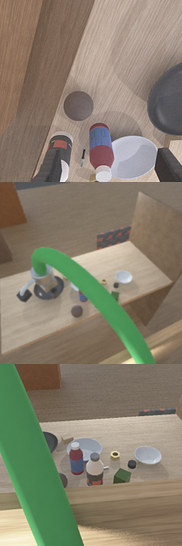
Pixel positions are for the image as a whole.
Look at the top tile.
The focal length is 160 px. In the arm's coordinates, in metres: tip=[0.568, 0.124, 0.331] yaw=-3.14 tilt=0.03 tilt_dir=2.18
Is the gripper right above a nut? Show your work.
Nut: pixel (93, 178)
Spot straight below the gripper: (94, 62)
Error right in the picture ≈ -0.005 m
Error up in the picture ≈ -0.344 m
Picture right, in the arm's axes = (cos(yaw), sin(yaw)) = (cos(-3.14), sin(-3.14)) = (-1.000, -0.002)
Picture up, in the arm's axes = (-sin(yaw), cos(yaw)) = (0.002, -1.000)
Move = error right × picture right + error up × picture up = -0.005 × (-1.000, -0.002) + (-0.344) × (0.002, -1.000) = (0.004, 0.344) m
Target = tip + move = (0.568, 0.124) + (0.004, 0.344) = (0.572, 0.468) m
Distance to move = √(0.004² + 0.344²) = 0.344 m
Lined up (within 0.02 m)? 0.344 ≥ 0.02, so no
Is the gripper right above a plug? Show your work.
Plug: pixel (82, 158)
Spot straight below the gripper: (94, 62)
Error right in the picture ≈ -0.034 m
Error up in the picture ≈ -0.272 m
Picture right, in the arm's axes = (cos(yaw), sin(yaw)) = (cos(-3.14), sin(-3.14)) = (-1.000, -0.002)
Picture up, in the arm's axes = (-sin(yaw), cos(yaw)) = (0.002, -1.000)
Move = error right × picture right + error up × picture up = -0.034 × (-1.000, -0.002) + (-0.272) × (0.002, -1.000) = (0.033, 0.272) m
Target = tip + move = (0.568, 0.124) + (0.033, 0.272) = (0.601, 0.396) m
Distance to move = √(0.033² + 0.272²) = 0.274 m
Lined up (within 0.02 m)? 0.274 ≥ 0.02, so no
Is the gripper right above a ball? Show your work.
Ball: pixel (78, 105)
Spot straight below the gripper: (94, 62)
Error right in the picture ≈ -0.035 m
Error up in the picture ≈ -0.073 m
Picture right, in the arm's axes = (cos(yaw), sin(yaw)) = (cos(-3.14), sin(-3.14)) = (-1.000, -0.002)
Picture up, in the arm's axes = (-sin(yaw), cos(yaw)) = (0.002, -1.000)
Move = error right × picture right + error up × picture up = -0.035 × (-1.000, -0.002) + (-0.073) × (0.002, -1.000) = (0.035, 0.073) m
Target = tip + move = (0.568, 0.124) + (0.035, 0.073) = (0.603, 0.197) m
Distance to move = √(0.035² + 0.073²) = 0.081 m
Lined up (within 0.02 m)? 0.081 ≥ 0.02, so no
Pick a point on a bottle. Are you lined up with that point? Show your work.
Bottle: pixel (101, 151)
Spot straight below the gripper: (94, 62)
Error right in the picture ≈ 0.010 m
Error up in the picture ≈ -0.160 m
Picture right, in the arm's axes = (cos(yaw), sin(yaw)) = (cos(-3.14), sin(-3.14)) = (-1.000, -0.002)
Picture up, in the arm's axes = (-sin(yaw), cos(yaw)) = (0.002, -1.000)
Move = error right × picture right + error up × picture up = 0.010 × (-1.000, -0.002) + (-0.160) × (0.002, -1.000) = (-0.010, 0.160) m
Target = tip + move = (0.568, 0.124) + (-0.010, 0.160) = (0.558, 0.284) m
Distance to move = √((-0.010)² + 0.160²) = 0.160 m
Lined up (within 0.02 m)? 0.160 ≥ 0.02, so no
